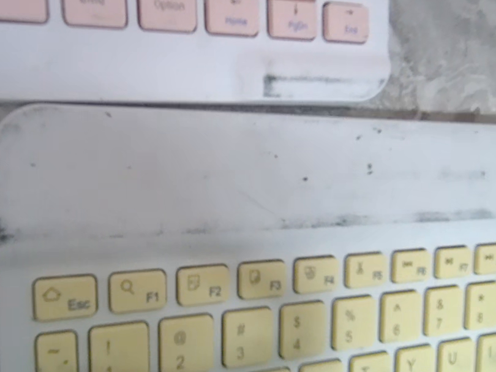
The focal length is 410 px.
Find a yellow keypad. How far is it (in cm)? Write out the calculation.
Position in the image: (201, 282)
Edges: (176, 287), (230, 283)
Apparent span = √((230 - 176)² + (287 - 283)²) = 54 px
Real span ≈ 1.3 cm
Distance from the camera = focal length · real span / apparent span = 410 · 1.3 / 54 = 9.9 cm
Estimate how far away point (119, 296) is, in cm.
9.3
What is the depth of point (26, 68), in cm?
8.6
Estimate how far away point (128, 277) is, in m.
0.094
